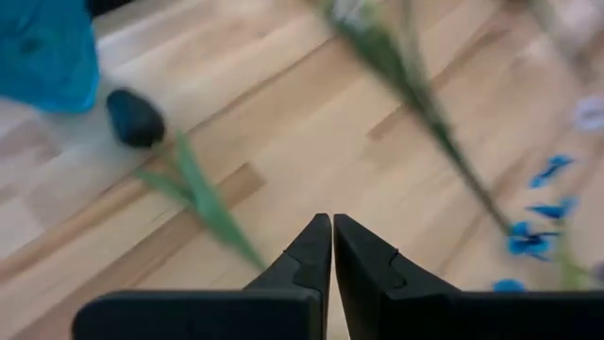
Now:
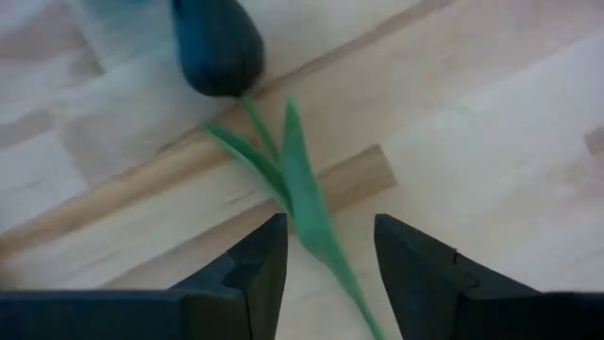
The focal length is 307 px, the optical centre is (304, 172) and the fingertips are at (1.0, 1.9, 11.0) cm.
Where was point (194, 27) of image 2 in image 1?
[122, 110]
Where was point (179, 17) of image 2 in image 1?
[112, 108]
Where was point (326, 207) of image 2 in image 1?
[225, 206]
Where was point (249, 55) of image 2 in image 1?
[156, 119]
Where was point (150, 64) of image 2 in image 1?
[91, 144]
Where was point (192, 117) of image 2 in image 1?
[122, 169]
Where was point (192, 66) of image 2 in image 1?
[122, 129]
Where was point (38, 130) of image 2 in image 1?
[4, 199]
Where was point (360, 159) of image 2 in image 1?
[238, 173]
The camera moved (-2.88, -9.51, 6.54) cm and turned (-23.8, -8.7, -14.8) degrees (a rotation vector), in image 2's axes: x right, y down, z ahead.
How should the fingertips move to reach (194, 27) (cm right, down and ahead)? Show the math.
In image 1: (122, 110)
Lens distortion: small
Without the rotation = (122, 110) rotated by (23.8, 8.7, 14.8) degrees = (190, -81)
Parallax in y = -81 - 27 = -108 px
Pixels from centre = -81 - 172 = -253 px
Depth = (focal length · move down - pixels from centre · move ahead) / parallax = (307 · (-9.51) - (-253) · 6.54) / (-108) = (-2919.57 - (-1654.62)) / (-108) = -1264.95 / (-108) = 11.7 cm
Right of the camera = (x - centre x) · depth / focal length = (194 - 304) · 11.7 / 307 = -4.2 cm
Down from the camera = (y - centre y) · depth / focal length = (27 - 172) · 11.7 / 307 = -5.5 cm
Offset = (right, down, depth) - fingertips = (-4.2, -5.5, 11.7) - (1.0, 1.9, 11.0) = (-5.2, -7.4, 0.7) cm
Would the fingertips close on that exact spot? no
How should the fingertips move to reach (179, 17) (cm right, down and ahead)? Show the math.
In image 1: (112, 108)
Lens distortion: small
Without the rotation = (112, 108) rotated by (23.8, 8.7, 14.8) degrees = (179, -86)
Parallax in y = -86 - 17 = -103 px
Pixels from centre = -86 - 172 = -258 px
Depth = (focal length · move down - pixels from centre · move ahead) / parallax = (307 · (-9.51) - (-258) · 6.54) / (-103) = (-2919.57 - (-1687.32)) / (-103) = -1232.25 / (-103) = 12.0 cm
Right of the camera = (x - centre x) · depth / focal length = (179 - 304) · 12.0 / 307 = -4.9 cm
Down from the camera = (y - centre y) · depth / focal length = (17 - 172) · 12.0 / 307 = -6.1 cm
Offset = (right, down, depth) - fingertips = (-4.9, -6.1, 12.0) - (1.0, 1.9, 11.0) = (-5.9, -8.0, 1.0) cm
Would the fingertips close on that exact spot? no
